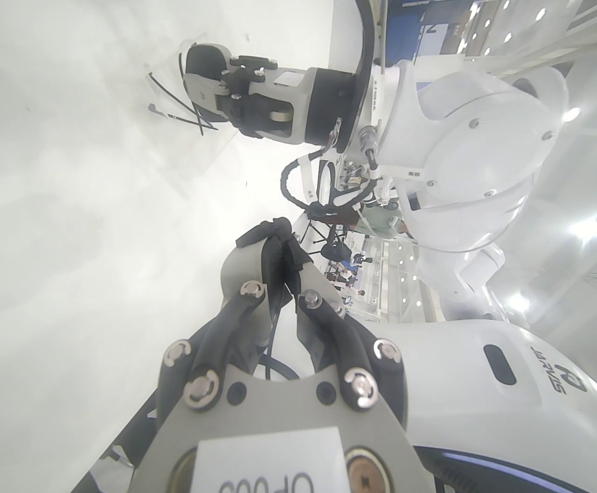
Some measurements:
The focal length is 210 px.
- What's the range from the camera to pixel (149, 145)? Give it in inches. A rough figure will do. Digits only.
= 9
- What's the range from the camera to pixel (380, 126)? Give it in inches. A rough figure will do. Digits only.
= 6
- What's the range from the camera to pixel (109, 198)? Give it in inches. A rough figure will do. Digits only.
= 8
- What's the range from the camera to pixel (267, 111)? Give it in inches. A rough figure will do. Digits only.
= 7
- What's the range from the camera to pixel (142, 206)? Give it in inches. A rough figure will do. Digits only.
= 9
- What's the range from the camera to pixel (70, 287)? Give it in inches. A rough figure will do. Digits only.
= 7
